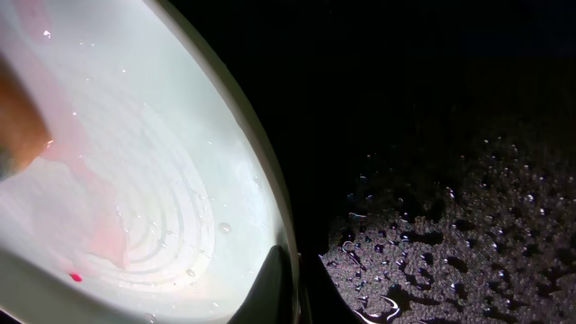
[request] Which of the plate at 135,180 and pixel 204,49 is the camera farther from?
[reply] the plate at 135,180
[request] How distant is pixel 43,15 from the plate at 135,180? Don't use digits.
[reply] fifty-five millimetres
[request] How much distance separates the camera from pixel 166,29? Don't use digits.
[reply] seventy-two millimetres
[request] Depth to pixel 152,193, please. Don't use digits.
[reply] one hundred five millimetres
